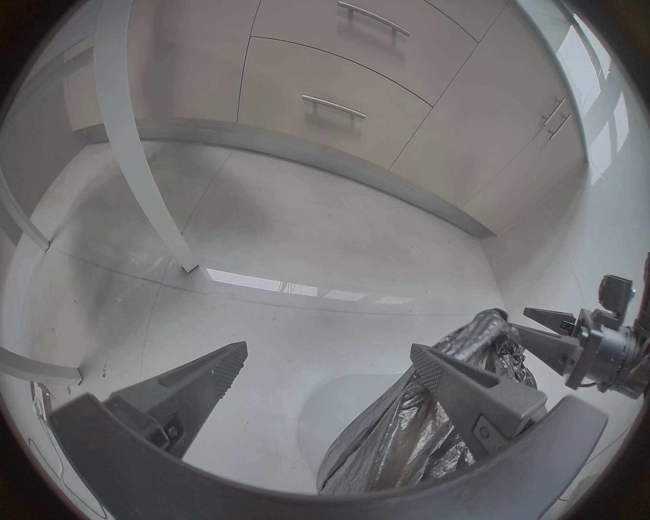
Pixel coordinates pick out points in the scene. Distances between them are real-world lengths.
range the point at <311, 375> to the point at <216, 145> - 68.3 cm
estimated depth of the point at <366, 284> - 39.0 cm
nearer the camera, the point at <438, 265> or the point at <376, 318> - The point at <376, 318>
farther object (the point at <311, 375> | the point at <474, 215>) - The point at <474, 215>
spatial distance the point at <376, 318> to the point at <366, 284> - 7.9 cm
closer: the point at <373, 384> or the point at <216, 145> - The point at <373, 384>
